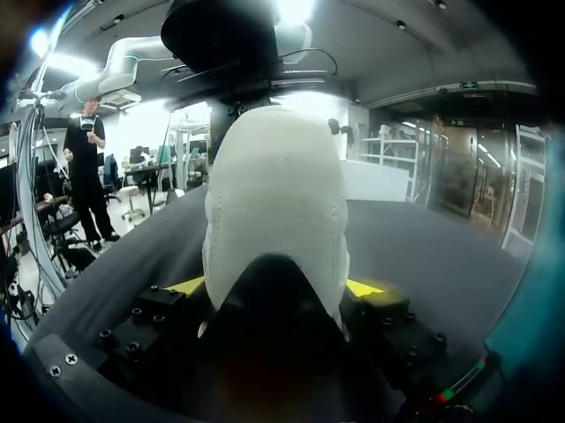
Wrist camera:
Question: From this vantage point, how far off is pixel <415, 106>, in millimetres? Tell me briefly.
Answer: Pixel <415, 106> appears at a camera distance of 2976 mm.

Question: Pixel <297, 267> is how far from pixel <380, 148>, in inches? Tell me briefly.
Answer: distance from pixel <380, 148> to pixel <297, 267> is roughly 186.6 in

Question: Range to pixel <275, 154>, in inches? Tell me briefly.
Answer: Relative to the camera, pixel <275, 154> sits at a depth of 2.9 in.

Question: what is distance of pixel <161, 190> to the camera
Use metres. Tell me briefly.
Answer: Pixel <161, 190> appears at a camera distance of 3.785 m.

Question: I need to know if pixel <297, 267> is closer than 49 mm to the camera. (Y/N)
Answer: N

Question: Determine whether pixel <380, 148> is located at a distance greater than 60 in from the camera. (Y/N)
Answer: Y

